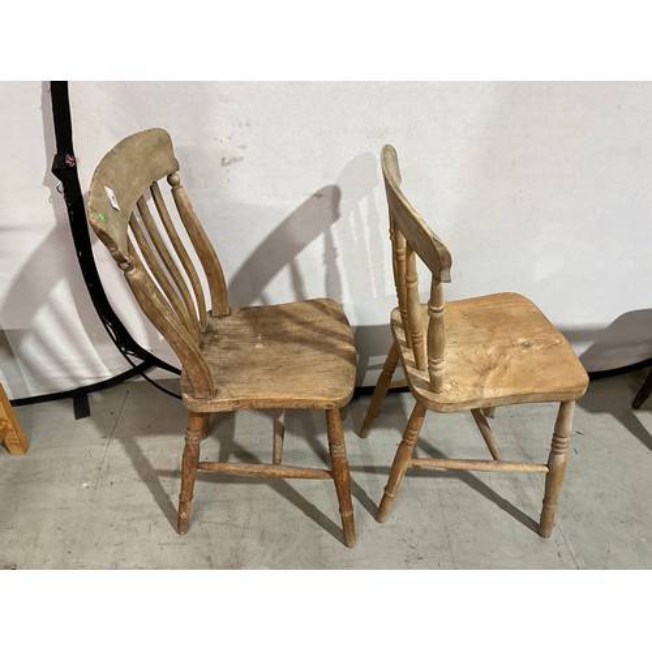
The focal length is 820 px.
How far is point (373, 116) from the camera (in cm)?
187.0
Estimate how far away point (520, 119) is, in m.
1.891
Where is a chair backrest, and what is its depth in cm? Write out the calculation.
Pixel: (158, 244)
Edge pixels: (121, 142), (210, 395)
Span in the image = √((210 - 121)² + (395 - 142)²) = 268 px
Physical span ≈ 55.5 cm
Distance from the camera = focal length × physical span / span in the image = 820 × 55.5 / 268 = 169.8 cm
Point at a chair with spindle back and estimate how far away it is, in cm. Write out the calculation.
Pixel: (221, 333)
Edge pixels: (107, 157), (354, 544)
Span in the image = √((354 - 107)² + (544 - 157)²) = 459 px
Physical span ≈ 99.9 cm
Distance from the camera = focal length × physical span / span in the image = 820 × 99.9 / 459 = 178.5 cm
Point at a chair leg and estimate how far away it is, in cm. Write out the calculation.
Pixel: (340, 475)
Edge pixels: (331, 410), (351, 547)
Span in the image = √((351 - 331)² + (547 - 410)²) = 138 px
Physical span ≈ 30.9 cm
Distance from the camera = focal length × physical span / span in the image = 820 × 30.9 / 138 = 183.6 cm
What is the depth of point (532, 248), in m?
2.104
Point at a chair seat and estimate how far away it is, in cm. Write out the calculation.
Pixel: (496, 357)
Edge pixels: (399, 350), (579, 363)
Span in the image = √((579 - 399)² + (363 - 350)²) = 180 px
Physical span ≈ 39.0 cm
Distance from the camera = focal length × physical span / span in the image = 820 × 39.0 / 180 = 177.7 cm
